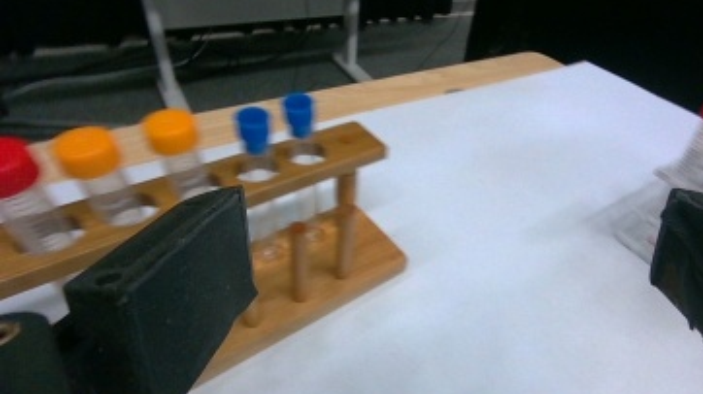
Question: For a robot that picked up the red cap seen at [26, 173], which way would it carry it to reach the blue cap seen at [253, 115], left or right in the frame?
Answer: right

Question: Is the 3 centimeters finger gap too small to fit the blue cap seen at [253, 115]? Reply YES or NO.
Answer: NO

